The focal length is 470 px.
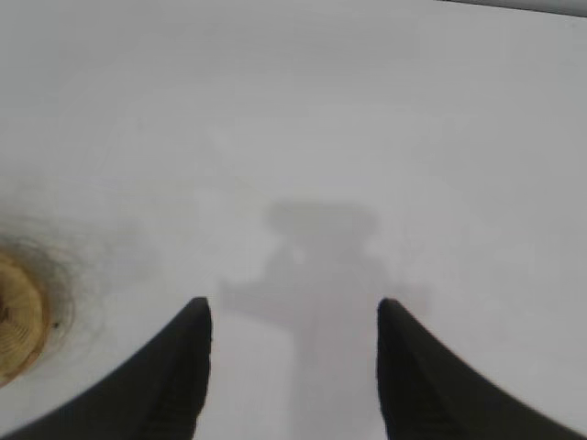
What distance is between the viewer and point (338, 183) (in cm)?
41.8

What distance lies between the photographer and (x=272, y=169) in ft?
1.361

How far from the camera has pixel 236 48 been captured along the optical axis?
0.411m

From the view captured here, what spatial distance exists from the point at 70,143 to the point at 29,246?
0.312 ft

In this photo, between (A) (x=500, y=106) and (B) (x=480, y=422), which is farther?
(A) (x=500, y=106)

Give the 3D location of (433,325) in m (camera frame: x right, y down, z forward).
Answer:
(0.118, 0.100, 0.408)

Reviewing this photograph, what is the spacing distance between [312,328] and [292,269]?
0.175 feet

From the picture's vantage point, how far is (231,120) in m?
0.411

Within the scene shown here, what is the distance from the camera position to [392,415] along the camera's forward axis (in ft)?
0.353

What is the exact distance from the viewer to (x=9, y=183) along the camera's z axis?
0.403 meters

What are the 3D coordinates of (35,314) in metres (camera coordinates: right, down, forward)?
(-0.212, 0.085, 0.385)

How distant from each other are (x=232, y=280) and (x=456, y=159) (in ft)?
0.740

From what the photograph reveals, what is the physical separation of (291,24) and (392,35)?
0.302ft

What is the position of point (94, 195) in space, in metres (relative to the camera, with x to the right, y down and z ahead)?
(-0.172, -0.012, 0.406)

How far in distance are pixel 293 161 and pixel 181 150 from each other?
98 millimetres

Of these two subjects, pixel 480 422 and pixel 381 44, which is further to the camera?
pixel 381 44

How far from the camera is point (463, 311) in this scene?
0.409 m

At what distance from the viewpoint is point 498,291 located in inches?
16.14

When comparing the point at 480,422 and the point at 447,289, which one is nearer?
the point at 480,422

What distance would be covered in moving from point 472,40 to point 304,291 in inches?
10.70

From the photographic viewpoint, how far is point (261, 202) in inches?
16.36
